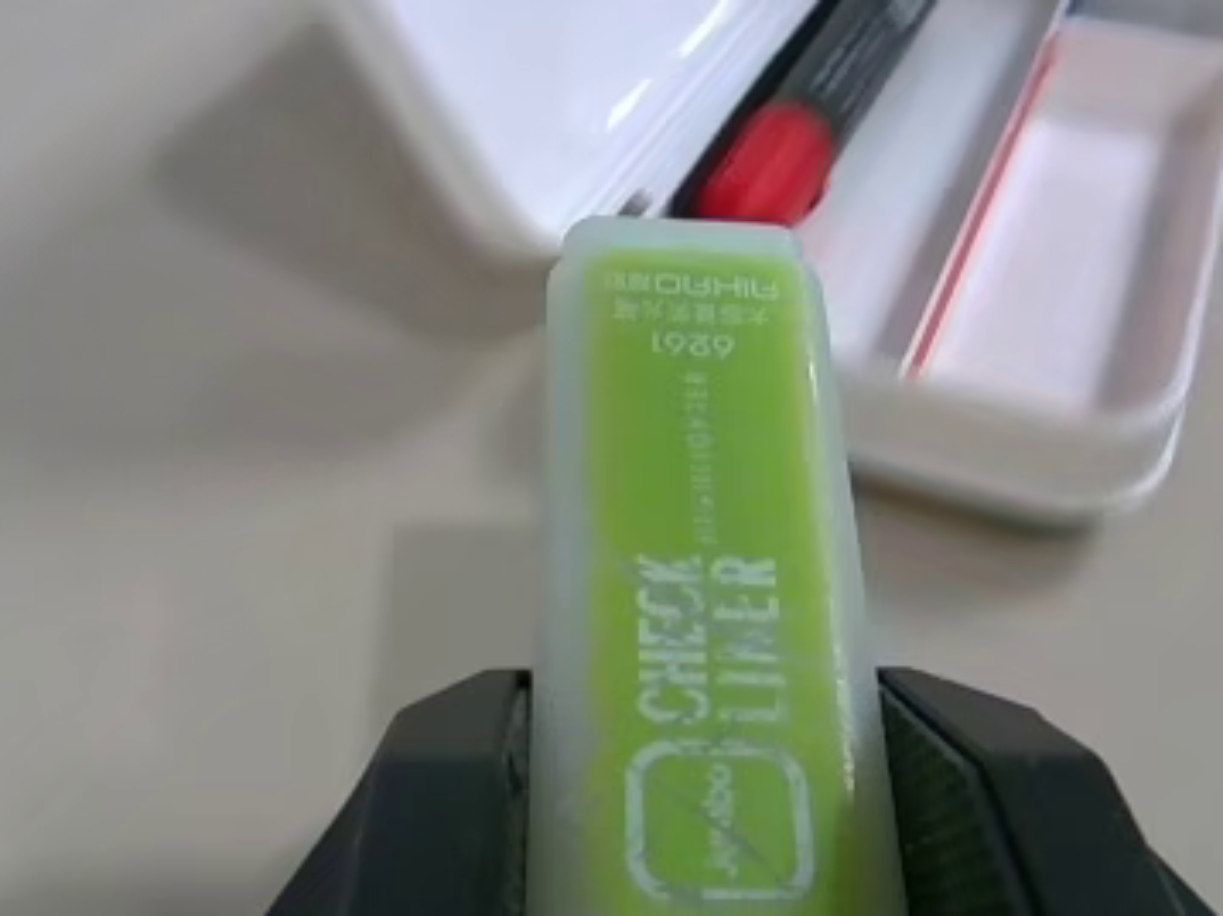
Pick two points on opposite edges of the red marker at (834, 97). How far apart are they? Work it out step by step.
Physical span ≈ 1.6 cm
Edges: (790, 65), (859, 115)
Span in the image = √((859 − 790)² + (115 − 65)²) = 85 px
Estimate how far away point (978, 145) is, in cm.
26.6
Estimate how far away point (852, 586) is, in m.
0.100
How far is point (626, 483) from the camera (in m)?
0.104
